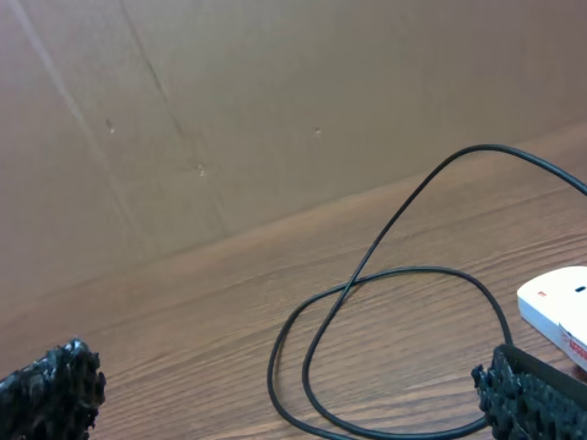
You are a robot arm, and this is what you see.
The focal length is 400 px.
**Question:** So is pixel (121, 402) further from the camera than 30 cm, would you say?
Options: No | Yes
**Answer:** Yes

